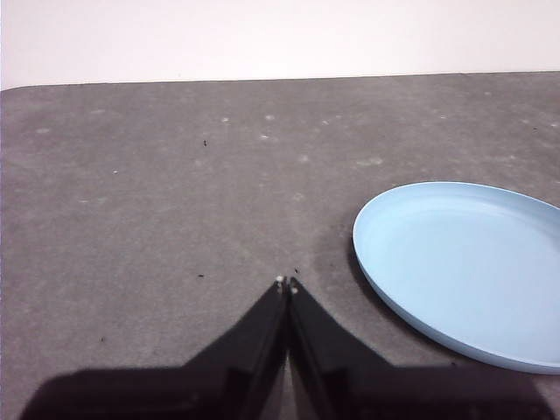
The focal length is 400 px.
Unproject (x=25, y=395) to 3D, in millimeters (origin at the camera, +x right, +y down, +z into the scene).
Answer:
(-145, 103, 221)

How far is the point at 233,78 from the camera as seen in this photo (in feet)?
2.46

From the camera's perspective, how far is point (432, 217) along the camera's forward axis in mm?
367

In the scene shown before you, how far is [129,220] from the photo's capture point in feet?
1.19

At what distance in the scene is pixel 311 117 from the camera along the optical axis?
0.60m

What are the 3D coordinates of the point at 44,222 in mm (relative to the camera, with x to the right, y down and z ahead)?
(-216, 11, 356)

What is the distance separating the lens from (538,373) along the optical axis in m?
0.22

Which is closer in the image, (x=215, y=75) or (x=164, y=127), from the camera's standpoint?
(x=164, y=127)

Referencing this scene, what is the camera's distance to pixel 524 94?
715mm

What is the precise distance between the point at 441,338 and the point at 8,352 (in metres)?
0.26

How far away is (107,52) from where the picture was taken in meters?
0.69

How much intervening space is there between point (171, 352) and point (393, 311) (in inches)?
5.90

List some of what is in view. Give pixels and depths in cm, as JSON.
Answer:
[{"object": "plate", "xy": [464, 267], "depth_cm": 31.2}]

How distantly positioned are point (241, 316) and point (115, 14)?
611 mm

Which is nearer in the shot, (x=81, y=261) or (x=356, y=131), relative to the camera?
(x=81, y=261)

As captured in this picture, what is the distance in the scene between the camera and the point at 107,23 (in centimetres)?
66.5

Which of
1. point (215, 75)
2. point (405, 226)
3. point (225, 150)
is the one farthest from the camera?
point (215, 75)

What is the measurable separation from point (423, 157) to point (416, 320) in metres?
0.29
